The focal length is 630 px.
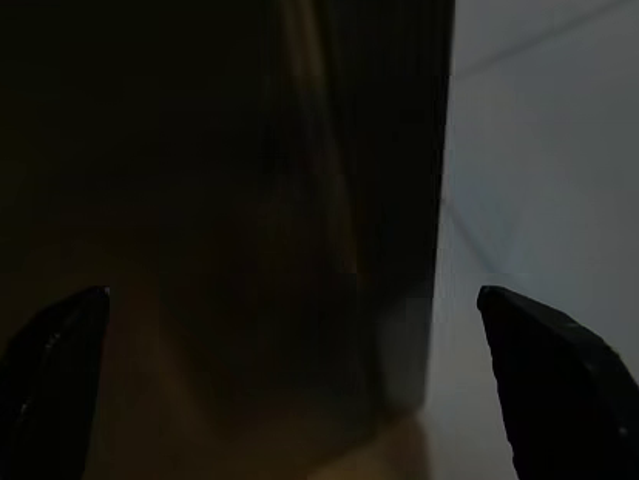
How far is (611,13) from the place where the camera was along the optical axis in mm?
966

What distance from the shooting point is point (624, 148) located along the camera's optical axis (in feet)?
2.85

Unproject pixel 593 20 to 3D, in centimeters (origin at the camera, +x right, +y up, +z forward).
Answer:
(39.8, 32.0, 96.1)

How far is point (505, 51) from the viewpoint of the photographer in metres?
0.94

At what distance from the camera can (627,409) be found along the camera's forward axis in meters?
0.08

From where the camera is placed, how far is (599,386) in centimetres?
8.1

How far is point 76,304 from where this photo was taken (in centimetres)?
9.6

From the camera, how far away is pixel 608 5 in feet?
3.20

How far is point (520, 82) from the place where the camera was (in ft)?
3.01

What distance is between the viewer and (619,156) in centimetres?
86.3
